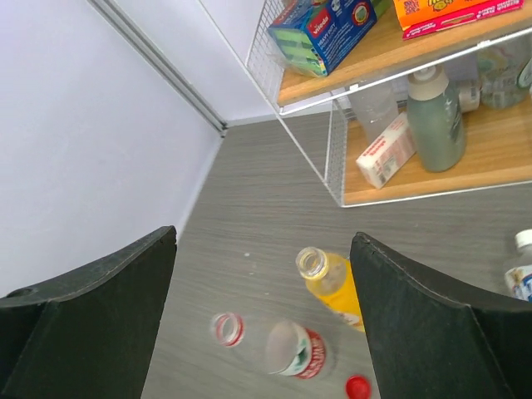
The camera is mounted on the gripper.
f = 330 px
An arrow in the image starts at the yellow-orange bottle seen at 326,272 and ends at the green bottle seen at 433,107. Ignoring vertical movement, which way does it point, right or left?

right

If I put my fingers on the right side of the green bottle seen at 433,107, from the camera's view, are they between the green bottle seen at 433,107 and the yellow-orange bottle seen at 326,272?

no

